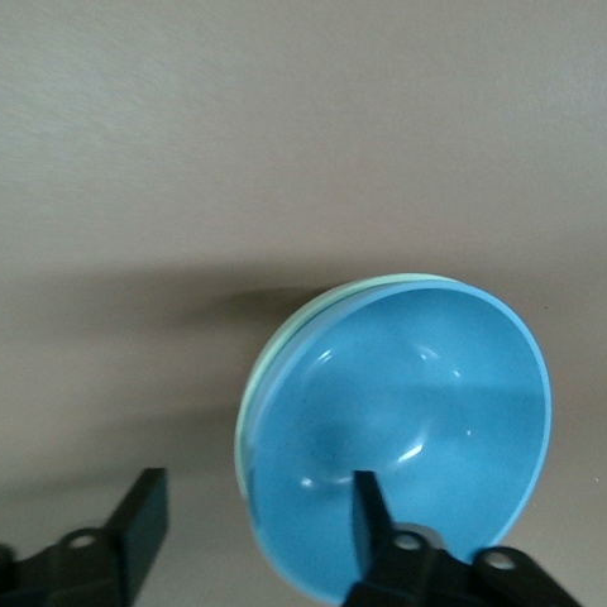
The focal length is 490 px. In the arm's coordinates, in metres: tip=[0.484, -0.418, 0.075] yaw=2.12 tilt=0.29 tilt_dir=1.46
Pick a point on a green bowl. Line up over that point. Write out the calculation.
Green bowl: pixel (244, 431)
Where the gripper would land: (249, 460)
Gap right in the image ≈ -0.001 m
Gap up in the image ≈ 0.010 m
Image right, in the arm's axes = (cos(yaw), sin(yaw)) = (cos(2.12), sin(2.12)) = (-0.522, 0.853)
Image up, in the arm's axes = (-sin(yaw), cos(yaw)) = (-0.853, -0.522)
Move = gap right × image right + gap up × image up = -0.001 × (-0.522, 0.853) + 0.010 × (-0.853, -0.522) = (-0.008, -0.006) m
New position = tip + move = (0.484, -0.418) + (-0.008, -0.006) = (0.476, -0.424) m
Length of the move = √((-0.008)² + (-0.006)²) = 0.010 m
Lined up already (within 0.02 m)? 0.010 < 0.02, so yes
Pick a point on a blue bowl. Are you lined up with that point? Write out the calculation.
Blue bowl: pixel (412, 429)
Where the gripper would land: (249, 460)
Gap right in the image ≈ 0.087 m
Gap up in the image ≈ -0.019 m, ignoring height (the point only appears above the landing spot because of the viewpoint)
Image right, in the arm's axes = (cos(yaw), sin(yaw)) = (cos(2.12), sin(2.12)) = (-0.522, 0.853)
Image up, in the arm's axes = (-sin(yaw), cos(yaw)) = (-0.853, -0.522)
Move = gap right × image right + gap up × image up = 0.087 × (-0.522, 0.853) + (-0.019) × (-0.853, -0.522) = (-0.029, 0.084) m
New position = tip + move = (0.484, -0.418) + (-0.029, 0.084) = (0.455, -0.334) m
Length of the move = √((-0.029)² + 0.084²) = 0.089 m
Lined up (within 0.02 m)? 0.089 ≥ 0.02, so no
